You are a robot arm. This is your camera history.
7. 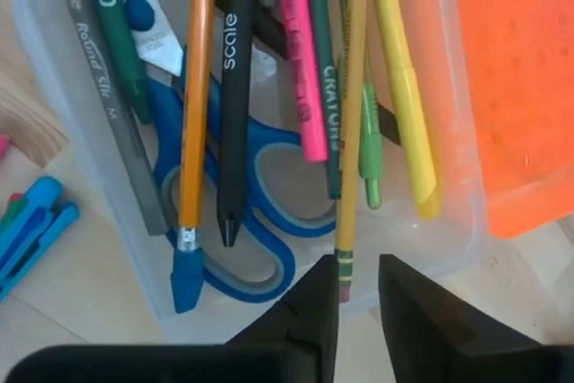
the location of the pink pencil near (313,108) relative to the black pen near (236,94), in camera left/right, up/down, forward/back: 1.1 inches to the right, 0.2 inches down and 0.1 inches forward
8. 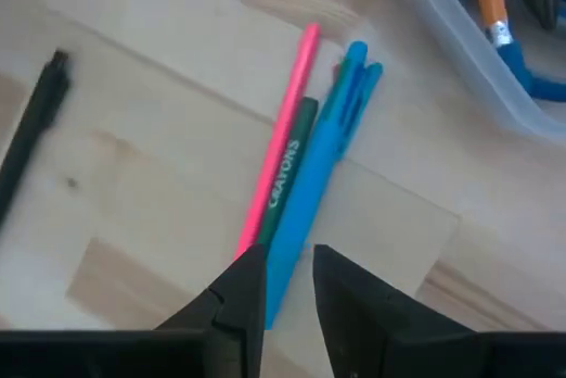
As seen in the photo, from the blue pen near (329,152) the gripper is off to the left.
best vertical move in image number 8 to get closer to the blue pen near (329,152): up
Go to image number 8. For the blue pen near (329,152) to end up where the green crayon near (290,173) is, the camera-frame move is 0.6 inches to the left, 0.3 inches down and 0.3 inches forward.
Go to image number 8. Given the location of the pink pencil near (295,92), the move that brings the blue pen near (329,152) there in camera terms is 0.5 inches to the left, 1.1 inches up and 0.3 inches forward.
